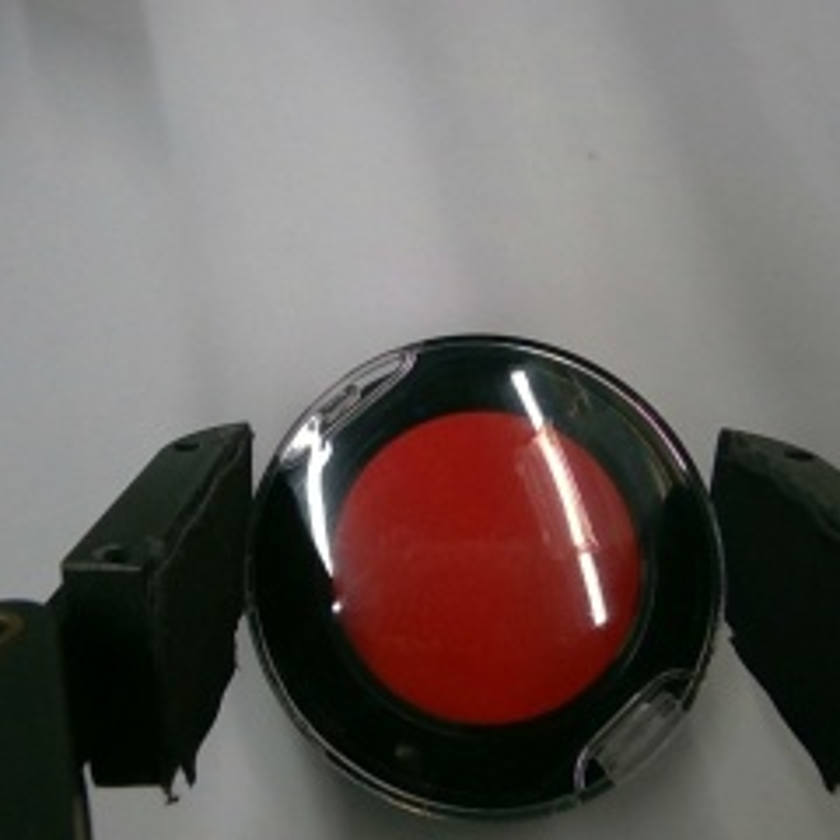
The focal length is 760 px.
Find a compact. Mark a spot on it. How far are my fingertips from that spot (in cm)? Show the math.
Where the fingertips would meet: pixel (464, 464), depth ~ 11.2 cm
Compact: pixel (484, 561), depth ~ 8.4 cm
Forward = object depth - fingertip depth = 8.4 - 11.2 = -2.8 cm
Right of the fingertips ~ 0.0 cm
Down from the fingertips ~ 0.9 cm
Straight-line distance = sqrt(forward**2 + right**2 + down**2) = sqrt((-2.8)**2 + 0.0**2 + 0.9**2) = 2.9 cm
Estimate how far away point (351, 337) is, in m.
0.126
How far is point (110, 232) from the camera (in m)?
0.132
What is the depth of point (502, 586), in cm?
8.3
